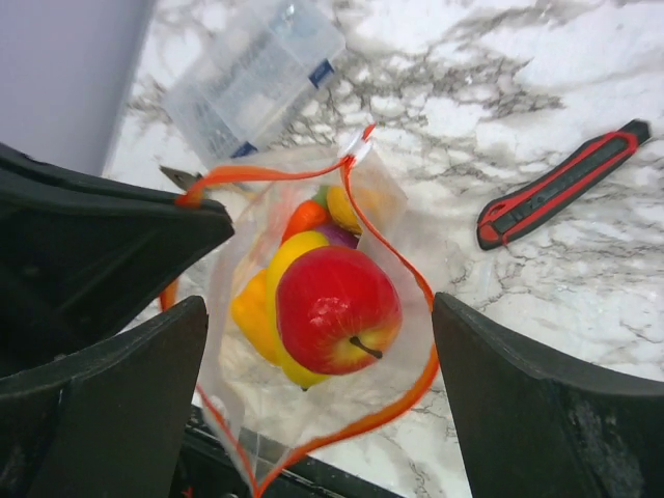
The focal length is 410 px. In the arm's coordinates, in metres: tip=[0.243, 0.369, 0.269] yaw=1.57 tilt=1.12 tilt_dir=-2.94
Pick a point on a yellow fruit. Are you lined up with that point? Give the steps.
Yellow fruit: at (339, 208)
Spot straight below the gripper: (384, 315)
Gap right in the image ≈ -0.056 m
Gap up in the image ≈ 0.094 m
Image right, in the arm's axes = (cos(yaw), sin(yaw)) = (cos(1.57), sin(1.57)) = (0.001, 1.000)
Image up, in the arm's axes = (-sin(yaw), cos(yaw)) = (-1.000, 0.001)
Move = gap right × image right + gap up × image up = -0.056 × (0.001, 1.000) + 0.094 × (-1.000, 0.001) = (-0.094, -0.056) m
Target = tip + move = (0.243, 0.369) + (-0.094, -0.056) = (0.149, 0.313) m
Distance to move = √((-0.094)² + (-0.056)²) = 0.109 m
Lined up (within 0.02 m)? 0.109 ≥ 0.02, so no
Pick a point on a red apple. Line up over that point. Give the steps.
Red apple: at (339, 316)
Spot straight below the gripper: (384, 315)
Gap right in the image ≈ -0.021 m
Gap up in the image ≈ -0.001 m
Image right, in the arm's axes = (cos(yaw), sin(yaw)) = (cos(1.57), sin(1.57)) = (0.001, 1.000)
Image up, in the arm's axes = (-sin(yaw), cos(yaw)) = (-1.000, 0.001)
Move = gap right × image right + gap up × image up = -0.021 × (0.001, 1.000) + (-0.001) × (-1.000, 0.001) = (0.001, -0.021) m
Target = tip + move = (0.243, 0.369) + (0.001, -0.021) = (0.244, 0.348) m
Distance to move = √(0.001² + (-0.021)²) = 0.021 m
Lined up before moving (within 0.02 m)? 0.021 ≥ 0.02, so no
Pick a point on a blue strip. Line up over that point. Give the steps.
Blue strip: at (324, 70)
Spot straight below the gripper: (384, 315)
Gap right in the image ≈ -0.086 m
Gap up in the image ≈ 0.257 m
Image right, in the arm's axes = (cos(yaw), sin(yaw)) = (cos(1.57), sin(1.57)) = (0.001, 1.000)
Image up, in the arm's axes = (-sin(yaw), cos(yaw)) = (-1.000, 0.001)
Move = gap right × image right + gap up × image up = -0.086 × (0.001, 1.000) + 0.257 × (-1.000, 0.001) = (-0.257, -0.086) m
Target = tip + move = (0.243, 0.369) + (-0.257, -0.086) = (-0.014, 0.283) m
Distance to move = √((-0.257)² + (-0.086)²) = 0.271 m
Lined up before moving (within 0.02 m)? 0.271 ≥ 0.02, so no
